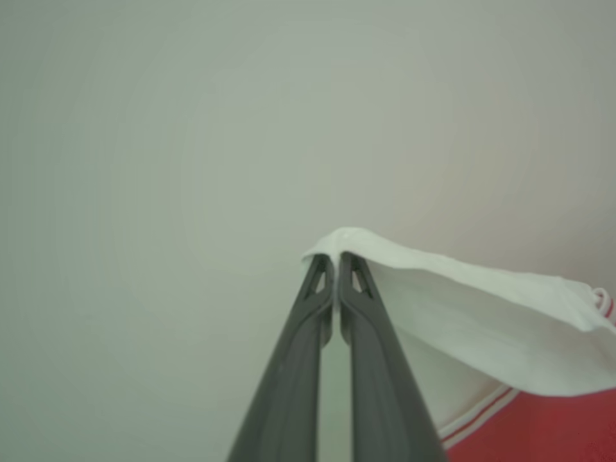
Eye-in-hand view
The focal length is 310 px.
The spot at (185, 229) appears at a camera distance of 11.8 in.
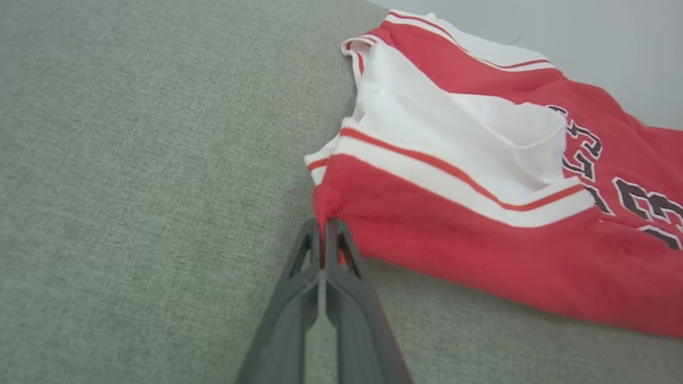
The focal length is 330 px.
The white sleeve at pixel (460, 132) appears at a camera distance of 6.5 in.
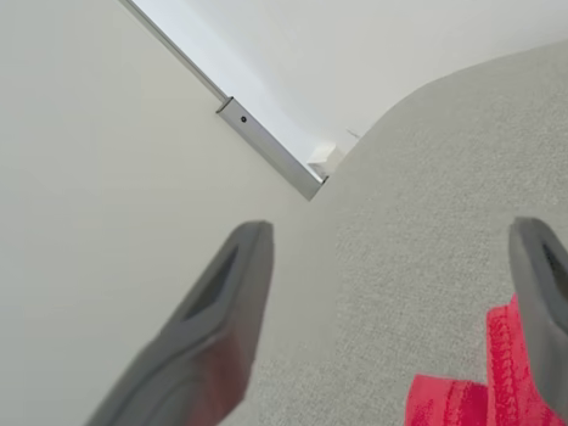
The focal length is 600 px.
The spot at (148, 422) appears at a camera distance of 2.9 in.
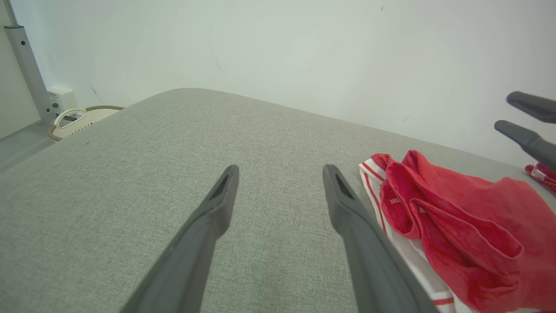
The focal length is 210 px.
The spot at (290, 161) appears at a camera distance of 10.5 in.
